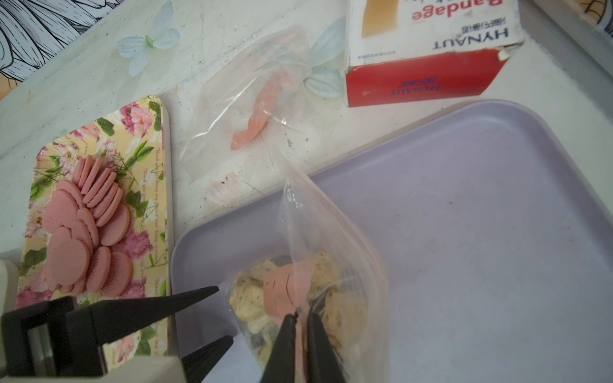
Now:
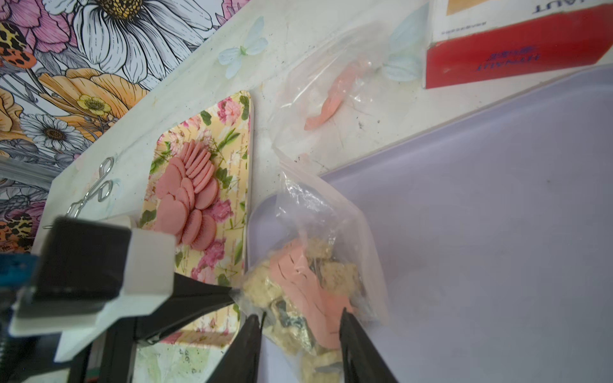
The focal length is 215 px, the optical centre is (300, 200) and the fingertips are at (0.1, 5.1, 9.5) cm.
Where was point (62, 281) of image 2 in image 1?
out of view
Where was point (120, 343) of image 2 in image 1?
out of view
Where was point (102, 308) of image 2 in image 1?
out of view
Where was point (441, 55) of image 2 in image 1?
[359, 79]
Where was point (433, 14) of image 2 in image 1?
[350, 34]
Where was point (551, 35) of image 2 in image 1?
[447, 70]
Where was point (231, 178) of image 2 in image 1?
[146, 204]
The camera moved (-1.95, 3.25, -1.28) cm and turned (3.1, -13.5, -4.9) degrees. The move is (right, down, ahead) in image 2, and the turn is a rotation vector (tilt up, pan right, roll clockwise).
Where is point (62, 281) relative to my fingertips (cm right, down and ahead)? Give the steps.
In image 1: out of view, so can't triangulate
Depth ≈ 7.9 cm
Right of the camera ≈ -8.8 cm
Down from the camera ≈ 2.8 cm
From the fingertips = (right, down, depth) − fingertips = (-8.8, 2.8, 7.9) − (0.1, 5.1, 9.5) = (-8.9, -2.3, -1.6) cm
Would closing now pinch that exact spot? no
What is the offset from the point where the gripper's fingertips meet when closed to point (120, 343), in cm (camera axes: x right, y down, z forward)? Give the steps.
In image 1: out of view, so can't triangulate
Depth ≈ 13.9 cm
Right of the camera ≈ -11.7 cm
Down from the camera ≈ 8.7 cm
From the fingertips = (right, down, depth) − fingertips = (-11.7, 8.7, 13.9) − (0.1, 5.1, 9.5) = (-11.8, 3.6, 4.4) cm
Would closing now pinch that exact spot? no
